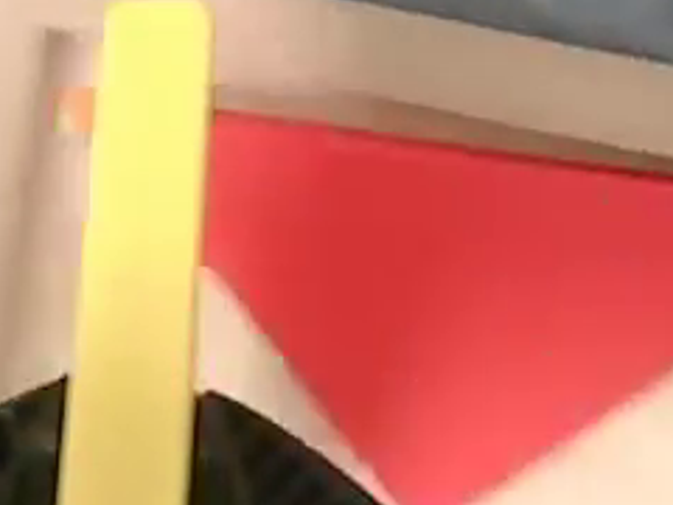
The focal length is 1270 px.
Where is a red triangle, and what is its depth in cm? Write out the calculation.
Position in the image: (478, 304)
Edge pixels: (514, 473), (556, 161)
Span in the image = √((556 − 514)² + (473 − 161)²) = 315 px
Physical span ≈ 4.0 cm
Distance from the camera = focal length × physical span / span in the image = 1270 × 4.0 / 315 = 16.1 cm
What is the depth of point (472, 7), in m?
0.153
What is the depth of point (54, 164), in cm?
16.4
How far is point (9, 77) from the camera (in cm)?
15.8
